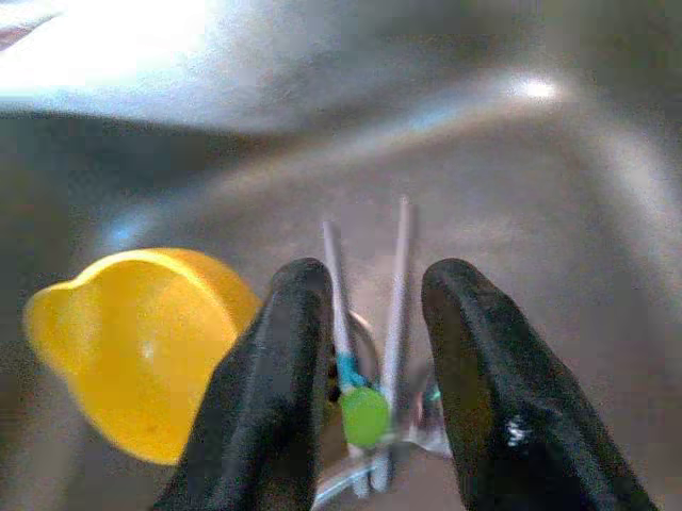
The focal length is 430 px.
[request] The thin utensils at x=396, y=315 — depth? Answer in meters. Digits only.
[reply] 0.216
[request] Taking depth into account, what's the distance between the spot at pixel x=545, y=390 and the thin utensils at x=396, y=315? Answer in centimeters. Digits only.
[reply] 15.6
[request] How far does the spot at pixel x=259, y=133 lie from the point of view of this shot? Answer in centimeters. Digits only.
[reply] 25.4
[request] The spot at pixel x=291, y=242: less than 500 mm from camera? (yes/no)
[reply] Yes.
